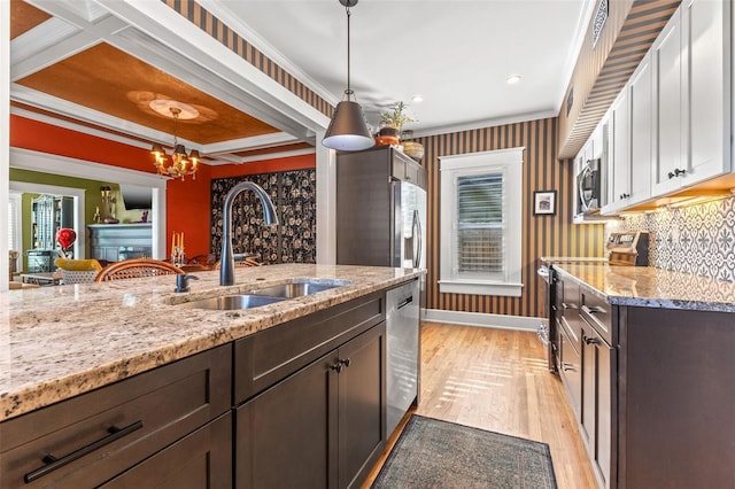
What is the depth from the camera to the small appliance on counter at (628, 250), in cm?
272.9
